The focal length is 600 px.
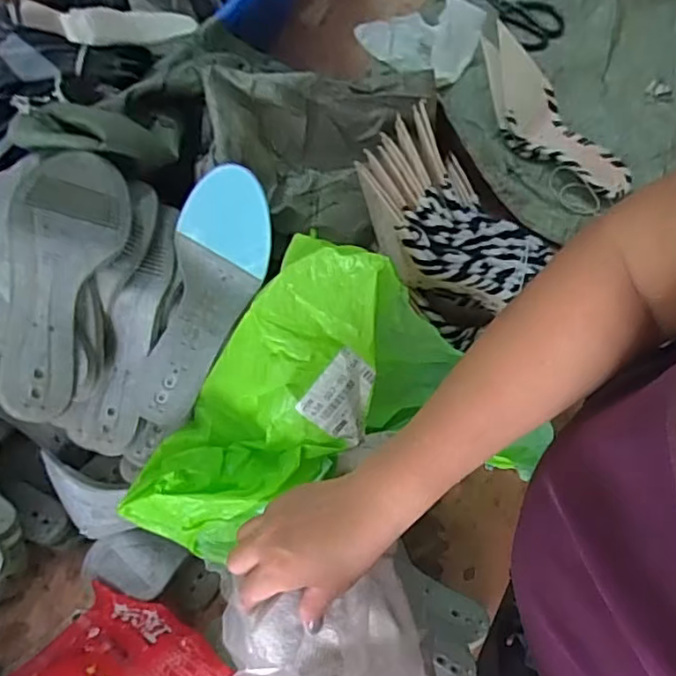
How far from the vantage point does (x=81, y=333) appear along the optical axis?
593mm

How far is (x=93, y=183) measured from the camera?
1.998 feet

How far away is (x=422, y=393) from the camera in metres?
0.668

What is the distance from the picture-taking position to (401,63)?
101.3cm

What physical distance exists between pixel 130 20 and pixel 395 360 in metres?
0.524

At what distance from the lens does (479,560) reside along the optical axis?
63.1 cm

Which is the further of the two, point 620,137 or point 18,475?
point 620,137

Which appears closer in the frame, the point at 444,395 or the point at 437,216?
the point at 444,395

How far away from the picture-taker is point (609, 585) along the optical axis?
23.5cm

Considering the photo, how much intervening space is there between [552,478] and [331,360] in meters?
0.255

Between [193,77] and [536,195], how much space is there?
1.463 ft

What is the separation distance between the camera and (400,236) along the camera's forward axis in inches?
25.75

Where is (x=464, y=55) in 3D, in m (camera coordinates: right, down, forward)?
(0.201, -0.409, 0.973)

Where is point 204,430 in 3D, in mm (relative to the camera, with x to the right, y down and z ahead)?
(-125, 96, 607)

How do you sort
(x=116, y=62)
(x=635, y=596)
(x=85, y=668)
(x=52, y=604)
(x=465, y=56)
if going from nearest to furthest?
(x=635, y=596) → (x=85, y=668) → (x=52, y=604) → (x=116, y=62) → (x=465, y=56)

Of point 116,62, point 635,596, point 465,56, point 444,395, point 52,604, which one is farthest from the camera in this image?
point 465,56

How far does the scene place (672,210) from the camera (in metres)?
0.306

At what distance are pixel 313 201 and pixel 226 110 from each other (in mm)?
120

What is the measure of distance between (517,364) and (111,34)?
2.224 ft

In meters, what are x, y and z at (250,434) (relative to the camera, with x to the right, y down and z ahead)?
(-0.081, 0.100, 0.603)

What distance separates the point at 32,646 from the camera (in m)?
0.667

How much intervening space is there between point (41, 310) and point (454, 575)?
1.545 ft

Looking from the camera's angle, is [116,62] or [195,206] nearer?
[195,206]
